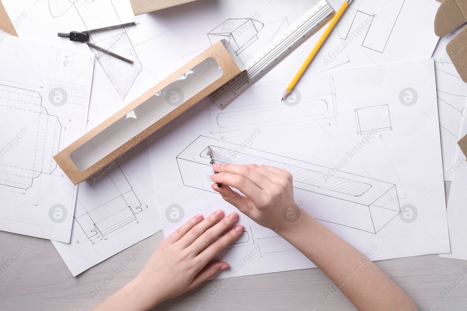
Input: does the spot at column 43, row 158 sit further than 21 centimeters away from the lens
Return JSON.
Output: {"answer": true}
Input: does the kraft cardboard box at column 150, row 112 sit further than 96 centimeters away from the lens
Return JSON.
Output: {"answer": false}
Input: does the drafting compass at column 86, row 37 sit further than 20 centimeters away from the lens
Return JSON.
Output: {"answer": true}
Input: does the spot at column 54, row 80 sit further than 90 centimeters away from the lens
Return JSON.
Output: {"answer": false}
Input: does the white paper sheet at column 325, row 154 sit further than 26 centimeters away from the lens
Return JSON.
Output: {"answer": true}
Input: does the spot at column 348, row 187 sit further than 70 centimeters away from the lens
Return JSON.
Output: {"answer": false}
